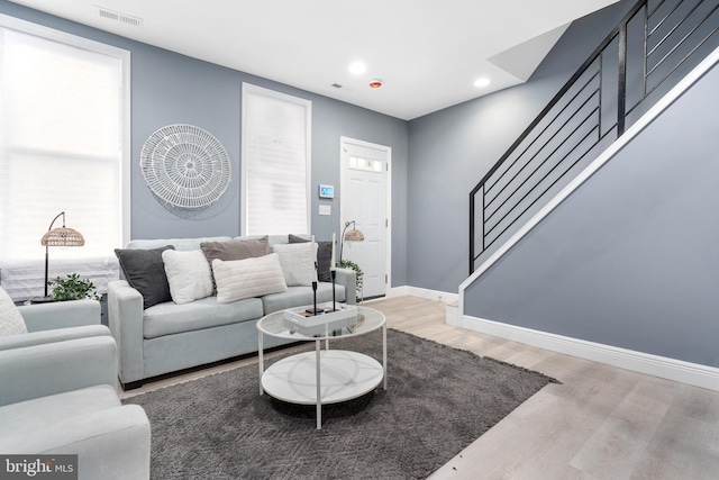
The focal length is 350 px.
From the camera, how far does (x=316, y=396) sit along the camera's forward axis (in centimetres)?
185

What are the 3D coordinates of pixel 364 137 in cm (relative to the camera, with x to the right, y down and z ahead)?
(7, -145, 495)

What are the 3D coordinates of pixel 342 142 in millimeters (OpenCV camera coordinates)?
(-234, -1312, 4676)

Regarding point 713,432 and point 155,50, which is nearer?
point 713,432

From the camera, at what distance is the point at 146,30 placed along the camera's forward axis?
2.98 metres

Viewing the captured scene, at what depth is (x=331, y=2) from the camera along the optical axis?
2611 mm

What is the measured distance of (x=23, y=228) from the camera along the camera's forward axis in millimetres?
2688

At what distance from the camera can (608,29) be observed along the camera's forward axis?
3.46 metres

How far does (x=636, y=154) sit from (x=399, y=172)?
323 cm

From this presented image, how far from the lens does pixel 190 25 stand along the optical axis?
2908mm

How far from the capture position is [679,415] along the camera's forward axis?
1.97 meters

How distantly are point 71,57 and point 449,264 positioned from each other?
15.0 ft

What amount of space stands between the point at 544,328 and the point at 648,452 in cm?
150

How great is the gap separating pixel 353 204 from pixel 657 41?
3536mm

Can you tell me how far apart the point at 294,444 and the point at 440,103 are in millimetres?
4452

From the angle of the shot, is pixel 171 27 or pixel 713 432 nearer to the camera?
pixel 713 432

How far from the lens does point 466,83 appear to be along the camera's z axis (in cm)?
413

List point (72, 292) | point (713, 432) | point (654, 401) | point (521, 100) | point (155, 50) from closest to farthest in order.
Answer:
point (713, 432), point (654, 401), point (72, 292), point (155, 50), point (521, 100)

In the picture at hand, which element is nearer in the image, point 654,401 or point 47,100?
point 654,401

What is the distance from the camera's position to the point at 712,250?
230 centimetres

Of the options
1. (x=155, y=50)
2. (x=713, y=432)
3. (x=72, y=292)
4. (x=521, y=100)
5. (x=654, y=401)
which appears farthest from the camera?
(x=521, y=100)

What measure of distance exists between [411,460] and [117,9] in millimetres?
3655

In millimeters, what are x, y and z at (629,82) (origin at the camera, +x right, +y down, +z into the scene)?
(2569, -1496, 3312)
